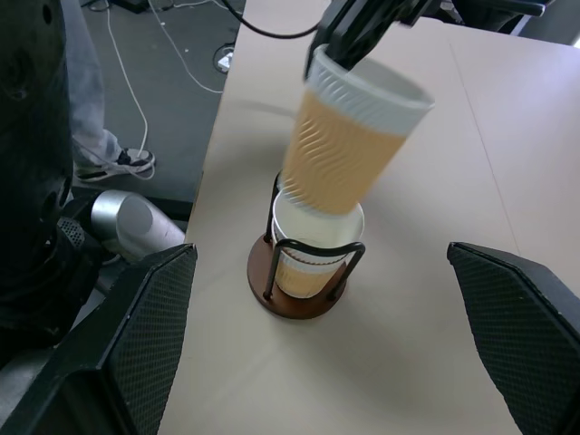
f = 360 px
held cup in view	yes
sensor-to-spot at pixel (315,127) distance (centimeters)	19.1
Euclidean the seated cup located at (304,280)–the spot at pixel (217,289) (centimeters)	9.5
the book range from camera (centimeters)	no book visible
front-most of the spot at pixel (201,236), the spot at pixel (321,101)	spot at pixel (321,101)
